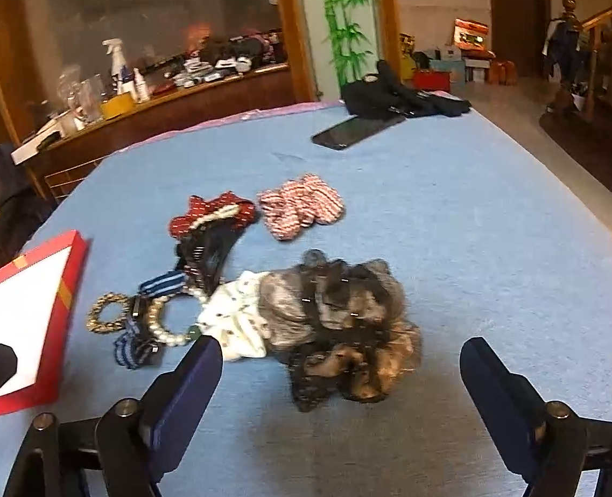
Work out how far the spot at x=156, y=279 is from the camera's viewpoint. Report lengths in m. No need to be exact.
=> 0.30
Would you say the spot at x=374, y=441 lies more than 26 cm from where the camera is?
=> no
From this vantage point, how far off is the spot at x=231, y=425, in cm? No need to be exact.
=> 20
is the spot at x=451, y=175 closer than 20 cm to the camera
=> no
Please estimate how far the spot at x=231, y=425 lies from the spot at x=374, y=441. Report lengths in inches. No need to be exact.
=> 4
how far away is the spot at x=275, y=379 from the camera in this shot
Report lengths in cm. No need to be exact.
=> 22
